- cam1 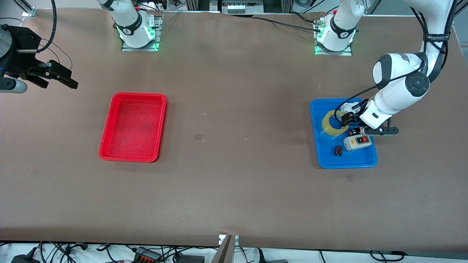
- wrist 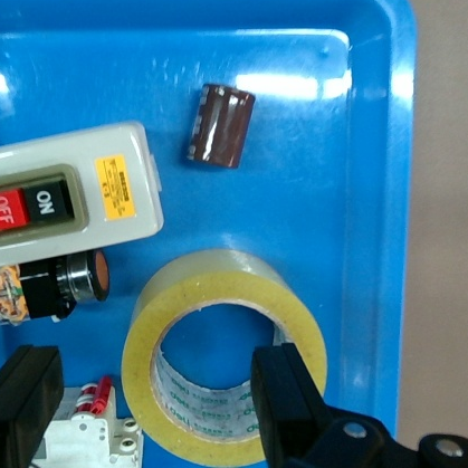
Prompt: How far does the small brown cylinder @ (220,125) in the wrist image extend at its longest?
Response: roughly 1.7 inches

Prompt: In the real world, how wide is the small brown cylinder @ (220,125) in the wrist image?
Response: roughly 1.2 inches

